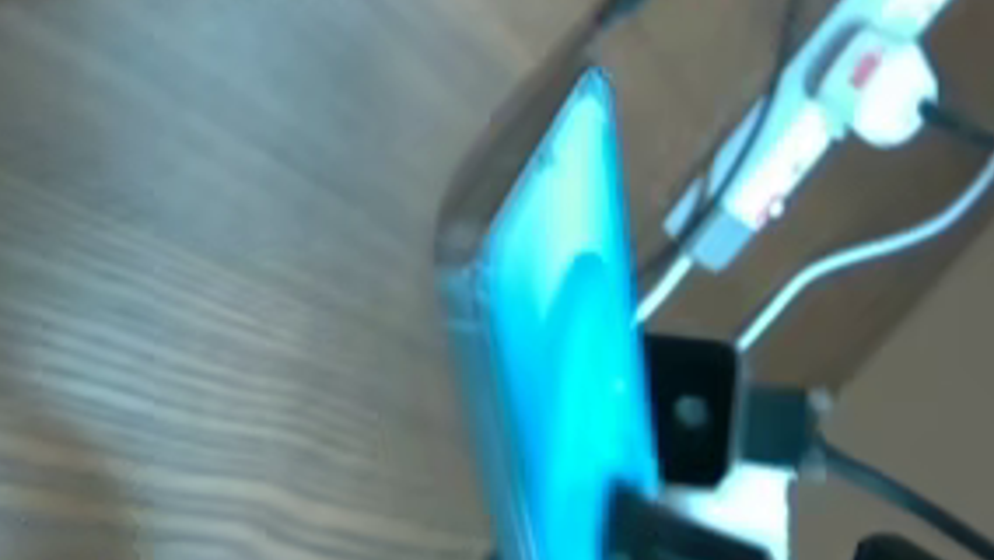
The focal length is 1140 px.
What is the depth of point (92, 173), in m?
0.372
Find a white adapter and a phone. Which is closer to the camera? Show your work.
White adapter: pixel (855, 85), depth ~ 55.3 cm
Phone: pixel (537, 257), depth ~ 17.6 cm
Comparison: 17.6 < 55.3
Answer: phone
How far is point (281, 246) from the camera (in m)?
0.445
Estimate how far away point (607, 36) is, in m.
0.486
